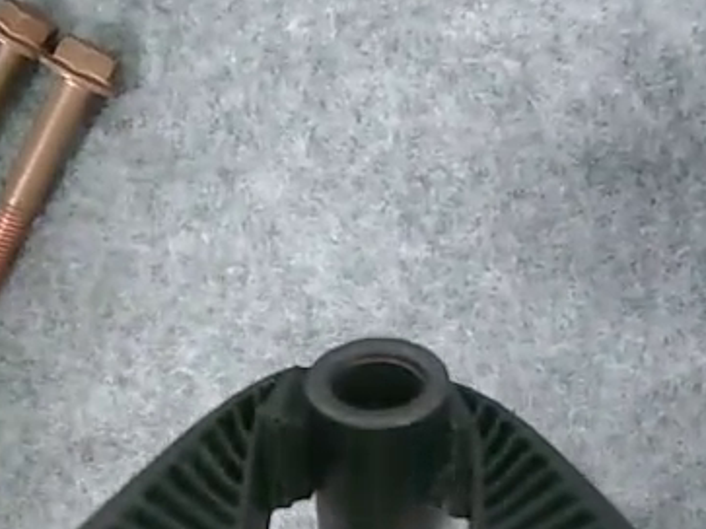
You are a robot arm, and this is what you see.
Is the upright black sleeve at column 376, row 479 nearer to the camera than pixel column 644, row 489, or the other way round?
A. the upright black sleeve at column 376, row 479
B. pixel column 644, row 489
A. the upright black sleeve at column 376, row 479
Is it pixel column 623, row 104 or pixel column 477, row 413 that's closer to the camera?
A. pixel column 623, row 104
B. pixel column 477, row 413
B. pixel column 477, row 413
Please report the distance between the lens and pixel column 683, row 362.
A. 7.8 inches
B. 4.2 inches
A. 7.8 inches
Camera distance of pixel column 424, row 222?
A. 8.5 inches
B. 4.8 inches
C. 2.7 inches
A. 8.5 inches
